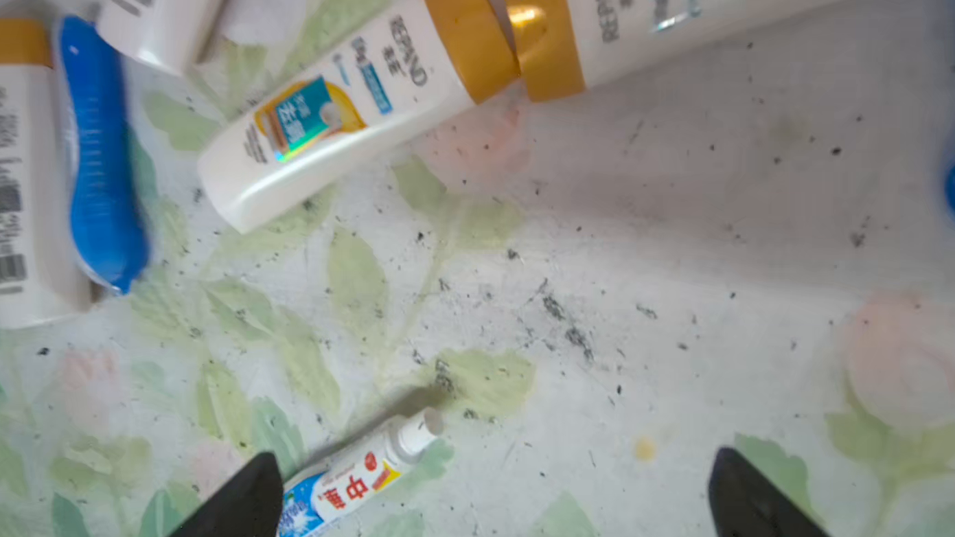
(1) Please say if the lid at (461, 9) is on the left or right of the tool. Answer in JSON.
Solution: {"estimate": "left"}
(2) How far is the lid at (461, 9) beyond where the jaws currently end, along the gripper axis? I need it in millimeters. Answer in JSON.
Solution: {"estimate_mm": 94}
(3) Relative to the claw's center line in the wrist camera, how far up or down is the lid at (461, 9)? I need it in millimeters. Answer in JSON. Count up as positive.
Solution: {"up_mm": 75}
